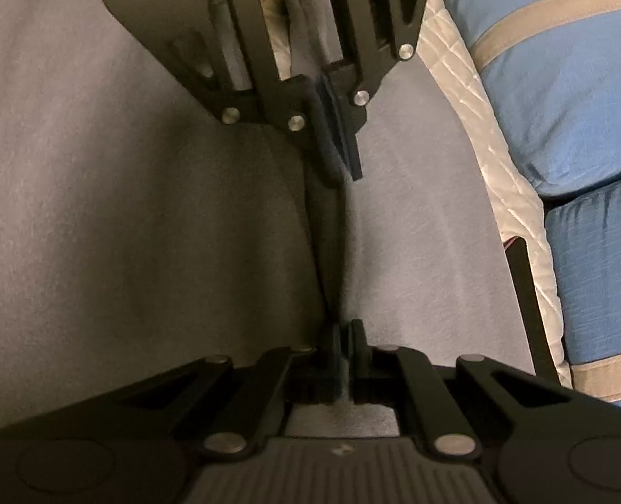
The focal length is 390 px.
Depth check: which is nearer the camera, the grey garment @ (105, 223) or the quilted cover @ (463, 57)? The grey garment.
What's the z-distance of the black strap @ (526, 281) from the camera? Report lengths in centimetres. Approx. 30cm.
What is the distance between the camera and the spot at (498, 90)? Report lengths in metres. Approx. 0.39m.
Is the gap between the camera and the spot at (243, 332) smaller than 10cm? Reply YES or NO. NO.
